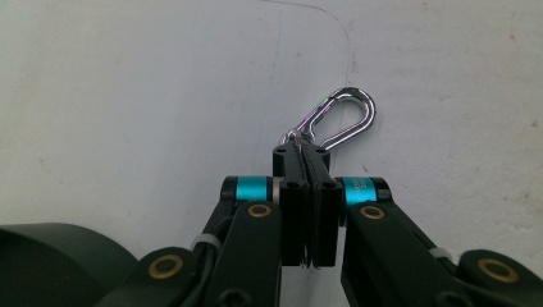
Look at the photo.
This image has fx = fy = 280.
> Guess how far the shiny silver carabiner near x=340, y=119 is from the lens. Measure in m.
0.13 m
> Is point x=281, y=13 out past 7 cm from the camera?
yep
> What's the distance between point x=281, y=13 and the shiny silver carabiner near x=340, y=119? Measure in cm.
7 cm
